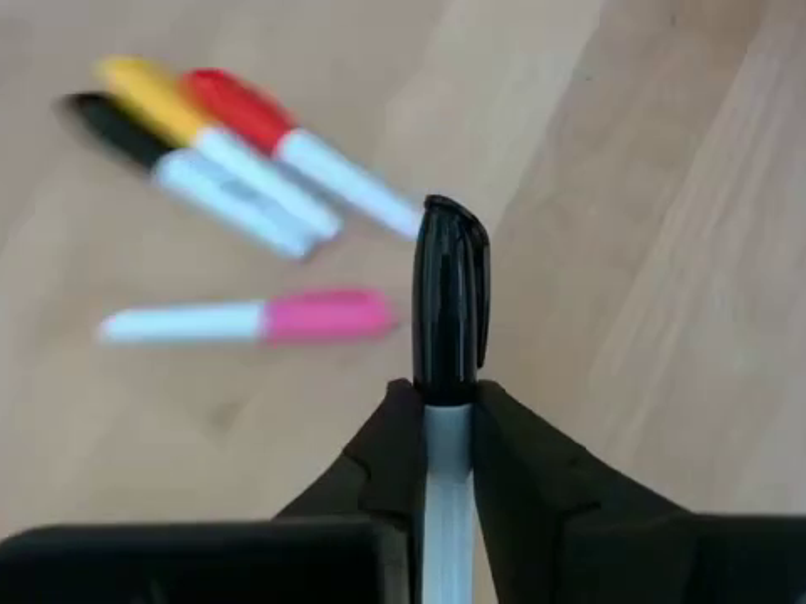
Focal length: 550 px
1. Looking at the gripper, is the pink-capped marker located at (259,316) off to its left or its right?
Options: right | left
left
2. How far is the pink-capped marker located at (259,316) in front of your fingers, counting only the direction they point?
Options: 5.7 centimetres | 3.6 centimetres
5.7 centimetres
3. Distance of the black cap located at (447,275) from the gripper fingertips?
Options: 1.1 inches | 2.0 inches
1.1 inches
